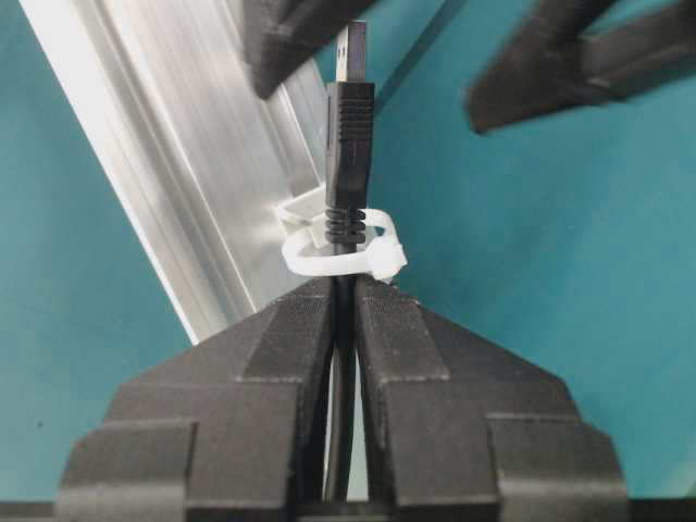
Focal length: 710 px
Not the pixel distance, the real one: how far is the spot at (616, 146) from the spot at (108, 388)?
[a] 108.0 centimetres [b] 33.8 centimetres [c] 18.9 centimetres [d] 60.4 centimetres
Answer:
c
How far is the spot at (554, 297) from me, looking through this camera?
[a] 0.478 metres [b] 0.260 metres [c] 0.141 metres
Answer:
b
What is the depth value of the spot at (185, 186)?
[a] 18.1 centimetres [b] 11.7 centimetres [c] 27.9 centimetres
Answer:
a
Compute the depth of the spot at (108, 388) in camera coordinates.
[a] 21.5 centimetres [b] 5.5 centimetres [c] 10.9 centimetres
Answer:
a
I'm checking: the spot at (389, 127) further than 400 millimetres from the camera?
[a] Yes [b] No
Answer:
b
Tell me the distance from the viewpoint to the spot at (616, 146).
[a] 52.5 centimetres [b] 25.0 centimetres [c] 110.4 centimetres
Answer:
b
